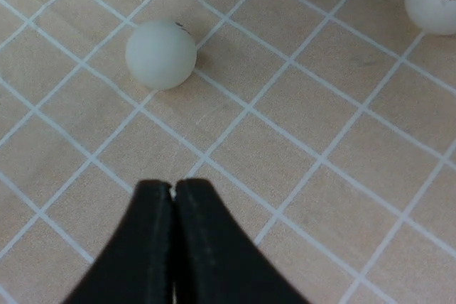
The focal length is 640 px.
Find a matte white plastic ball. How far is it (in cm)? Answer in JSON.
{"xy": [161, 54], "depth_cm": 34.6}
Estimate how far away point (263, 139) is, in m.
0.352
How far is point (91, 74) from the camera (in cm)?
38.3
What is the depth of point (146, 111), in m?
0.367
